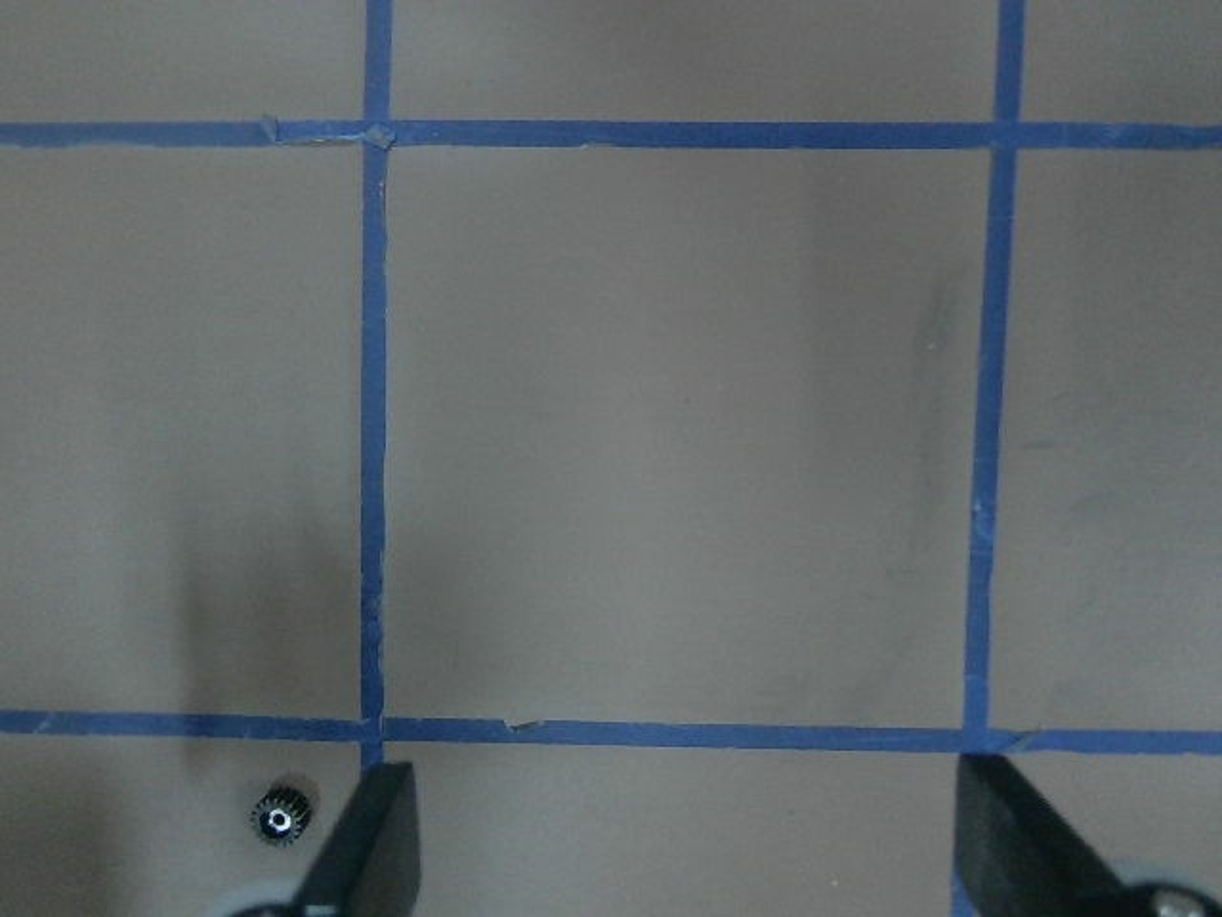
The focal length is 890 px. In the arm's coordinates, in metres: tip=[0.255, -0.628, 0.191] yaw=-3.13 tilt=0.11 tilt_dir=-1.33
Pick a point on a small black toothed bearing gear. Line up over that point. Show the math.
Small black toothed bearing gear: pixel (281, 812)
Going straight down, the gripper lands at: (659, 599)
Error right in the picture ≈ -0.158 m
Error up in the picture ≈ -0.086 m
Picture right, in the arm's axes = (cos(yaw), sin(yaw)) = (cos(-3.13), sin(-3.13)) = (-1.000, -0.012)
Picture up, in the arm's axes = (-sin(yaw), cos(yaw)) = (0.012, -1.000)
Move = error right × picture right + error up × picture up = -0.158 × (-1.000, -0.012) + (-0.086) × (0.012, -1.000) = (0.157, 0.088) m
Goal = tip + move = (0.255, -0.628) + (0.157, 0.088) = (0.412, -0.540) m
Length of the move = √(0.157² + 0.088²) = 0.180 m
Lined up before moving (within 0.02 m)? 0.180 ≥ 0.02, so no
